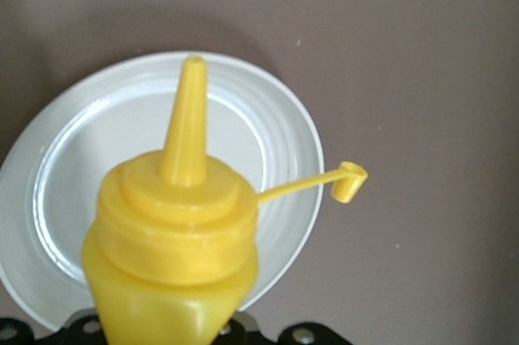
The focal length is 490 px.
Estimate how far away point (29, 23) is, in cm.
24.3
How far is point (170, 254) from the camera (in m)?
0.099
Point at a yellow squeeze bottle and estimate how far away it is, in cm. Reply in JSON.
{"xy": [169, 256], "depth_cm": 9.9}
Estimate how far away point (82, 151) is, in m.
0.272
